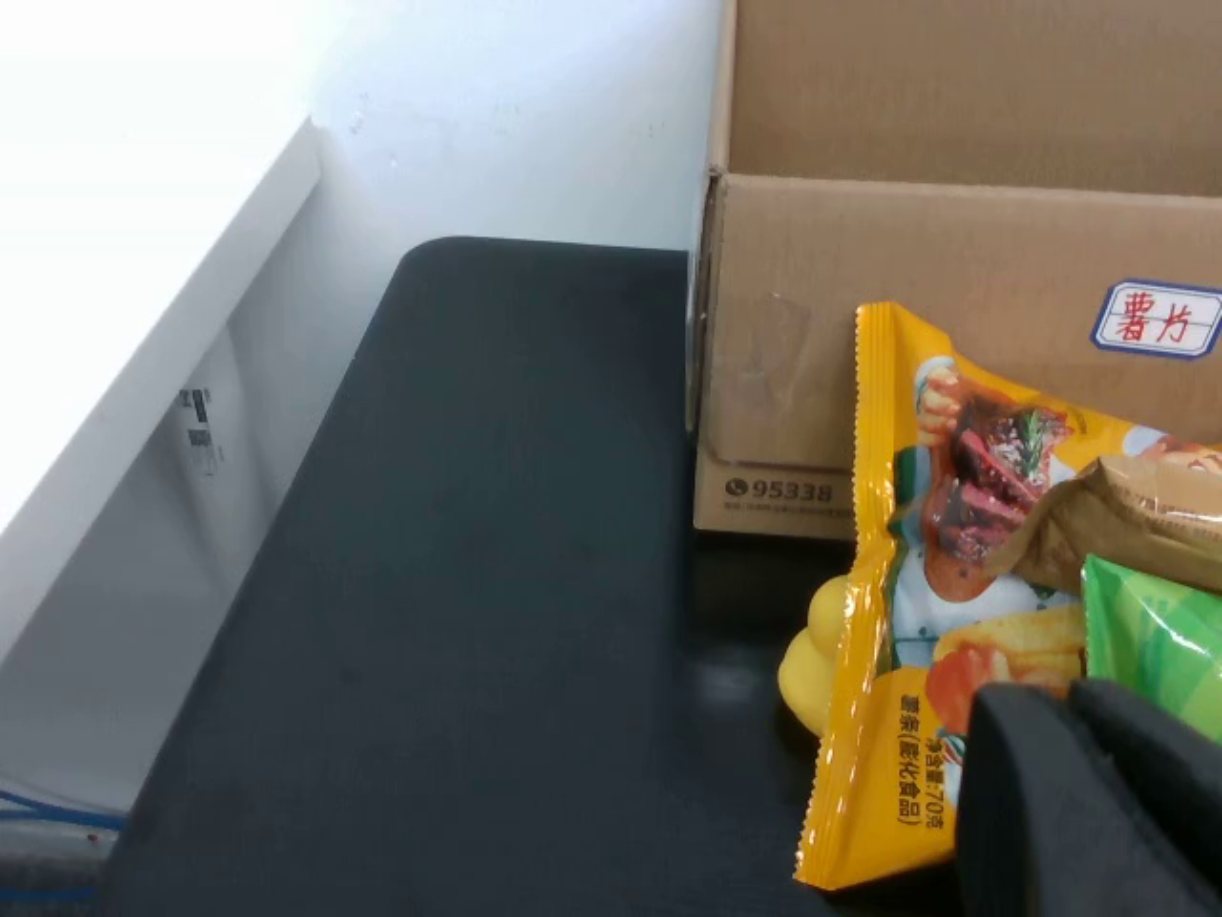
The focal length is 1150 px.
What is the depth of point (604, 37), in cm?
54.7
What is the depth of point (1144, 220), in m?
0.339
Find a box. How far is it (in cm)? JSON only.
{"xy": [978, 163], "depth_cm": 55.9}
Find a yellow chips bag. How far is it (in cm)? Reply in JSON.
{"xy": [961, 447], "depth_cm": 33.0}
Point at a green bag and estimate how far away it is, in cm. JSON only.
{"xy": [1152, 629], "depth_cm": 26.2}
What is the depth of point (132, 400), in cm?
43.7
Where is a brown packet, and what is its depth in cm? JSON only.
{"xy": [1148, 514], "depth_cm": 27.1}
